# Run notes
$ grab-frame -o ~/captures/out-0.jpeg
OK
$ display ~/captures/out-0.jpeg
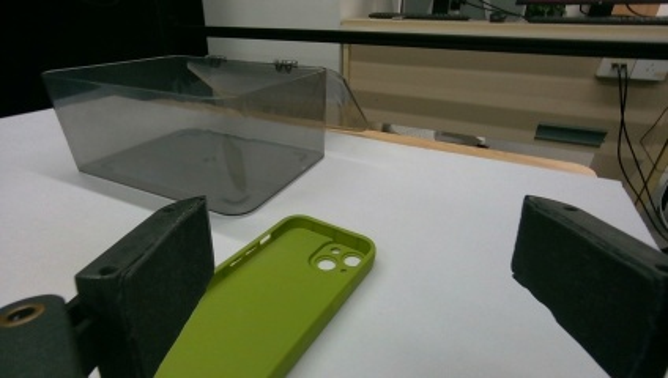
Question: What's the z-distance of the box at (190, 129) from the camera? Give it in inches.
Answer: 10.1 in

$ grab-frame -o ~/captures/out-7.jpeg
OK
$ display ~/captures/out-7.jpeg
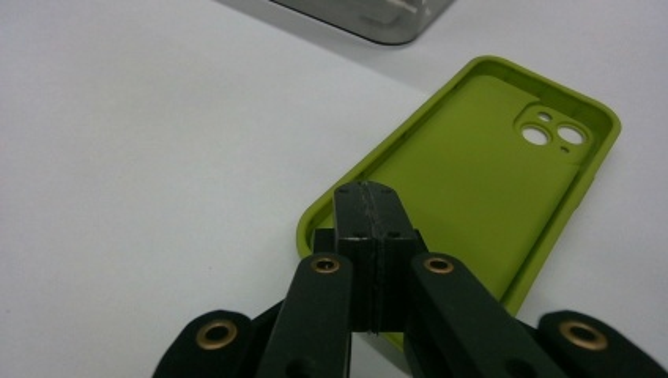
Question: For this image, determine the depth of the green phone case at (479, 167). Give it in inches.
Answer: 6.1 in

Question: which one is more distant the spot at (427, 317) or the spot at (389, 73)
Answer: the spot at (389, 73)

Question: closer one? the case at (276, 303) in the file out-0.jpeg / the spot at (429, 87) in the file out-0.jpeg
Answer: the case at (276, 303) in the file out-0.jpeg

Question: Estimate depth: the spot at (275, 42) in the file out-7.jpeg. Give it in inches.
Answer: 8.1 in

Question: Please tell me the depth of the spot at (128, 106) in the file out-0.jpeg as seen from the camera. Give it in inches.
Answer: 10.9 in

